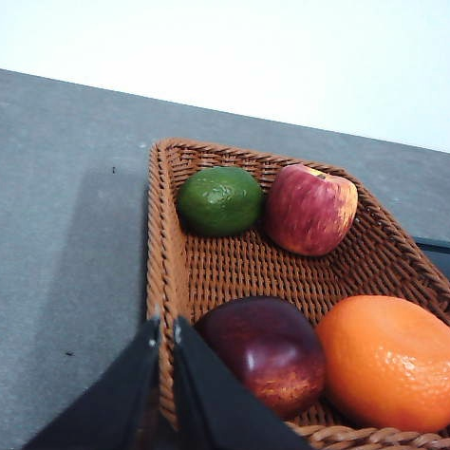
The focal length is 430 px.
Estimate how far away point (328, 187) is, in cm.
33.4
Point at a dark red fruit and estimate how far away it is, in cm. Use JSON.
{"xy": [263, 352], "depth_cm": 19.4}
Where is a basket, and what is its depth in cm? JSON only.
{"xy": [234, 271], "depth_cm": 33.5}
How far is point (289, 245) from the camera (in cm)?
35.3
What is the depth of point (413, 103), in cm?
71.7
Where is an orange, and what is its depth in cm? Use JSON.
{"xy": [391, 361], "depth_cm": 20.8}
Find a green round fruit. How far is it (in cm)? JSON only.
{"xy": [220, 199], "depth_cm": 33.6}
